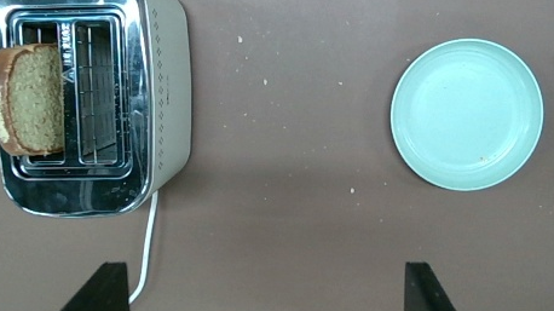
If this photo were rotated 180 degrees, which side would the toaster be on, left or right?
right
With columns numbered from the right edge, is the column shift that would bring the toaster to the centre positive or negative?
negative
